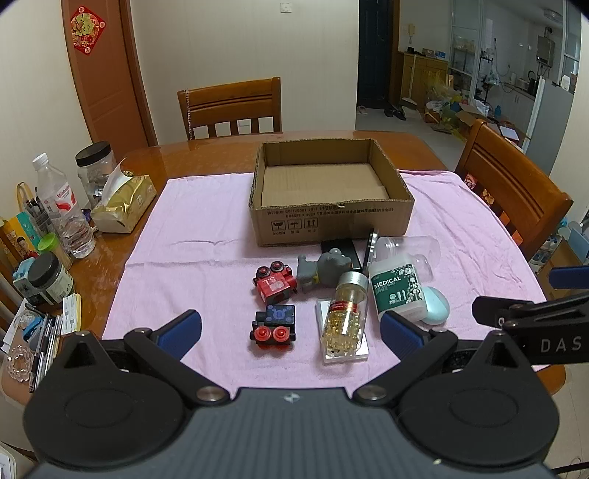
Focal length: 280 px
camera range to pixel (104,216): 1.5 feet.
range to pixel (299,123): 7.2 feet.
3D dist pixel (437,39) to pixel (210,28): 10.7 feet.
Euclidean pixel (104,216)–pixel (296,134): 1.9 feet.
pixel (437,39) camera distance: 8.8 feet.
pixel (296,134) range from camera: 2.5 feet.
